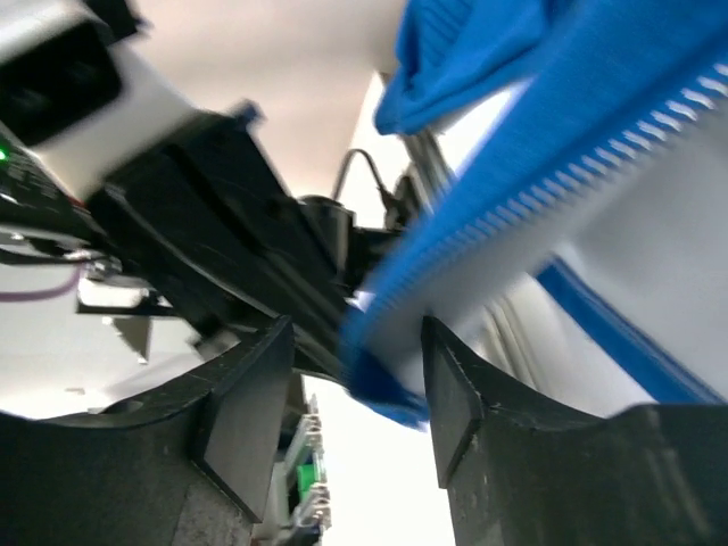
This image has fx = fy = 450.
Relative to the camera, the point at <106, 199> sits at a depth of 15.8cm.
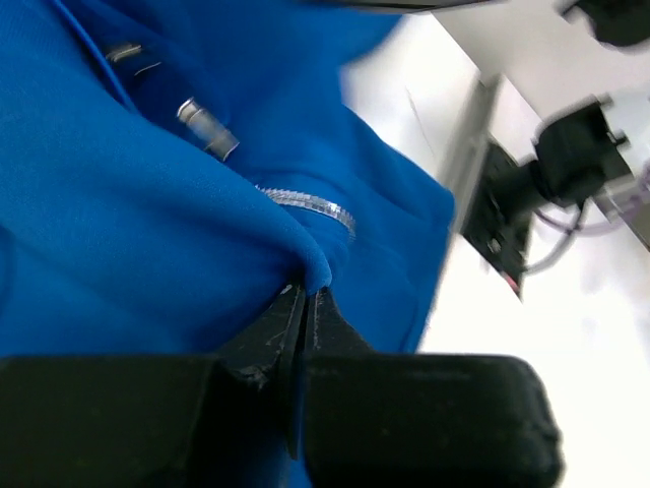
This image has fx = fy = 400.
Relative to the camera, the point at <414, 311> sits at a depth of 34.9cm.
